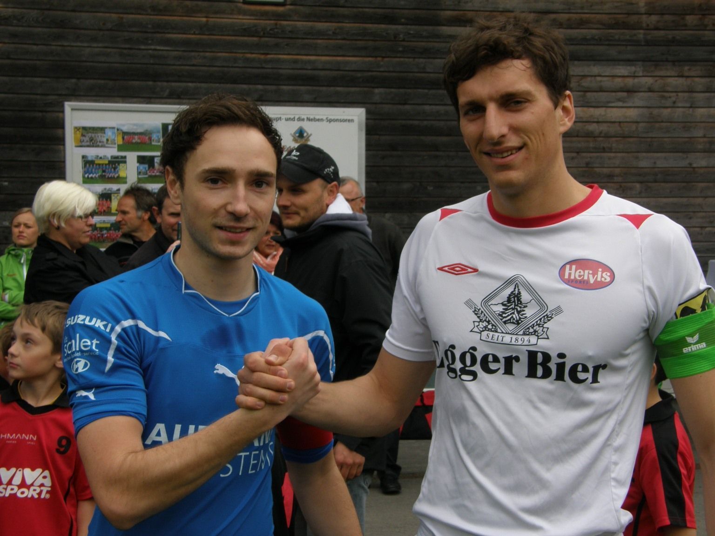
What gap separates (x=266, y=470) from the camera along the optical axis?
6.86ft

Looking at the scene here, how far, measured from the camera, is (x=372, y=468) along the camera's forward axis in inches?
146

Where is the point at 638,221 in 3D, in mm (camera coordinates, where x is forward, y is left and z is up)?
(1967, -710, 117)

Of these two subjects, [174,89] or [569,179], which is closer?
[569,179]

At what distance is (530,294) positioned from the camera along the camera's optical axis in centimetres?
198

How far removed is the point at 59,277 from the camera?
458cm

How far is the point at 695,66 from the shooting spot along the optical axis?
10227mm

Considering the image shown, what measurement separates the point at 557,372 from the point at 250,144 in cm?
97

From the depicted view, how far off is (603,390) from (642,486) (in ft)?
4.79

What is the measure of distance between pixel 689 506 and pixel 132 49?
309 inches

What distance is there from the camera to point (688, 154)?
10375 mm

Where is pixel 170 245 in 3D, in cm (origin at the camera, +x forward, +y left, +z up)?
(499, 120, 14)

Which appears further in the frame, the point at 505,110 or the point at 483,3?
the point at 483,3

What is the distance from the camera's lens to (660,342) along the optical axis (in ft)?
6.33

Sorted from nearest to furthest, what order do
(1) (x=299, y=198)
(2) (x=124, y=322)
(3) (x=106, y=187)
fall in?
(2) (x=124, y=322) < (1) (x=299, y=198) < (3) (x=106, y=187)

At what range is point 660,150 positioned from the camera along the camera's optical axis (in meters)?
10.3

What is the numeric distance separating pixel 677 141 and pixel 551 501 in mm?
9540

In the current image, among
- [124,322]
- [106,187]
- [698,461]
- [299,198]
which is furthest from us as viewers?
[106,187]

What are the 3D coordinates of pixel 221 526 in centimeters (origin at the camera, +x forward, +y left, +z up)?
(189, 33, -63)

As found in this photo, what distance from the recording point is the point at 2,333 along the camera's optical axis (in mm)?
3930

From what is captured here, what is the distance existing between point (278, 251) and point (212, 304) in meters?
3.91

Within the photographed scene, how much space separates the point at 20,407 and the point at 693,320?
271 cm

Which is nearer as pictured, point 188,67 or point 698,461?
point 698,461
